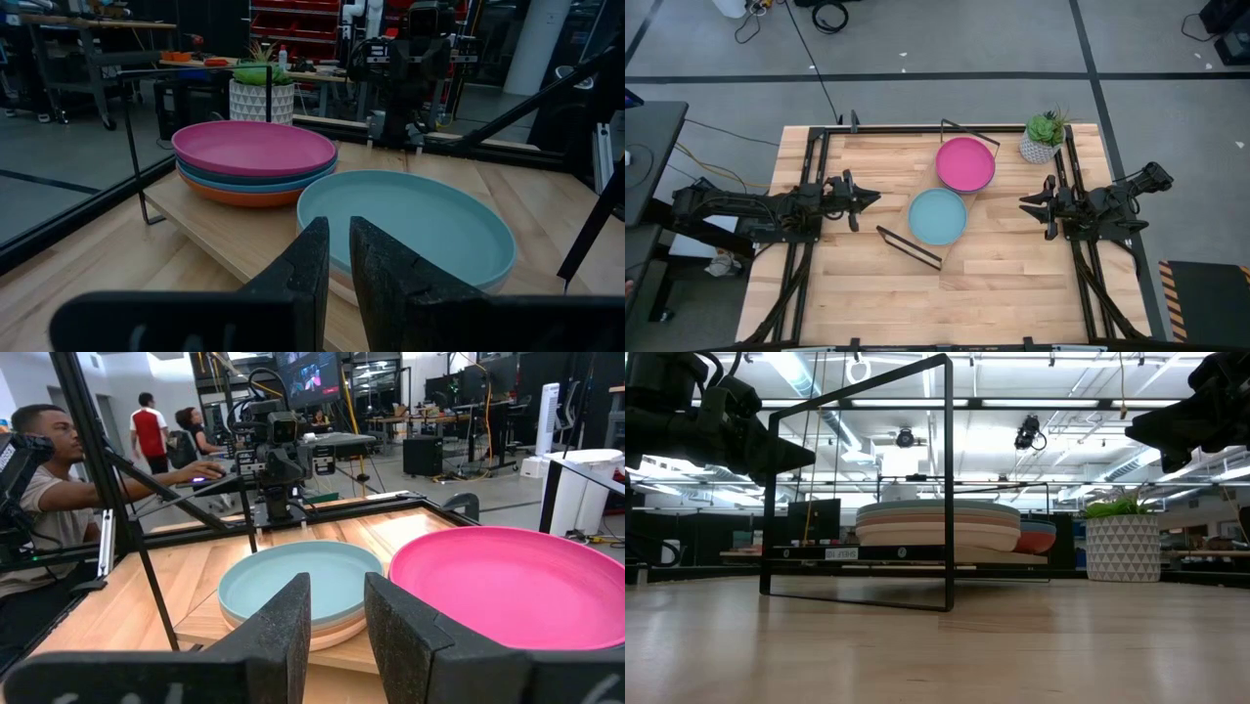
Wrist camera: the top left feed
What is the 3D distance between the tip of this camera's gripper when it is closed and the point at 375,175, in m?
0.28

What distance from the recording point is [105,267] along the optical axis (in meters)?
0.32

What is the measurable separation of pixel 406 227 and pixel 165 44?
11.345 feet

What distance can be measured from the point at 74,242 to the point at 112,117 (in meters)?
3.32

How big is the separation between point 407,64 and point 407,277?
499mm

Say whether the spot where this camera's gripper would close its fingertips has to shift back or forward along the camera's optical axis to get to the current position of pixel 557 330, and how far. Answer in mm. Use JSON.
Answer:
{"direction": "back", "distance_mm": 74}

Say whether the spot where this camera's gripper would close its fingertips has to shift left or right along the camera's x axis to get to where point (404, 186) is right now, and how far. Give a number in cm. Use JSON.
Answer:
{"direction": "right", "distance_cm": 9.7}

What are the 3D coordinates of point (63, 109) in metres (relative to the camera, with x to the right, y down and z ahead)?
(-2.401, -0.663, 2.979)

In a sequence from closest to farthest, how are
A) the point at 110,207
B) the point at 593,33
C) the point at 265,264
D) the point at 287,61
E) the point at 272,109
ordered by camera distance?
the point at 265,264 → the point at 110,207 → the point at 272,109 → the point at 287,61 → the point at 593,33

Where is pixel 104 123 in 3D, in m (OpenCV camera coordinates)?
(-1.942, -0.508, 2.898)

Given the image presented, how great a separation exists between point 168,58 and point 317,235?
285.0cm

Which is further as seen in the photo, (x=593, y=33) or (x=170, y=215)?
(x=593, y=33)

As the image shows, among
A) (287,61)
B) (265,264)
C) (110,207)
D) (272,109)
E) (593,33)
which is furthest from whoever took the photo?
(593,33)

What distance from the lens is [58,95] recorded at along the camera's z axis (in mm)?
2906

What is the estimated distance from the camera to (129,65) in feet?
9.40

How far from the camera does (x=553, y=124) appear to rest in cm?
94.2

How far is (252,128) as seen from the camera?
0.48 m

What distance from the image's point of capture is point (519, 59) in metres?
3.60

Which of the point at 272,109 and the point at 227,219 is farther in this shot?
the point at 272,109

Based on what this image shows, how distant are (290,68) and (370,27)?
0.65 m

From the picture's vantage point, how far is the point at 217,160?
1.319ft

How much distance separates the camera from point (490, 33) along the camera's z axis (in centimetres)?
364.2

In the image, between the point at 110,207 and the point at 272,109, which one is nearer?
the point at 110,207

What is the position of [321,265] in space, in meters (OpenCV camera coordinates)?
(0.002, 0.020, 0.073)

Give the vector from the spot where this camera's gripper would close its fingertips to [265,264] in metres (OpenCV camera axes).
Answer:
(-0.054, 0.058, 0.175)

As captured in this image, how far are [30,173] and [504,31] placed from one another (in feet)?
15.24

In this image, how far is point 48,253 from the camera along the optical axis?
1.091ft
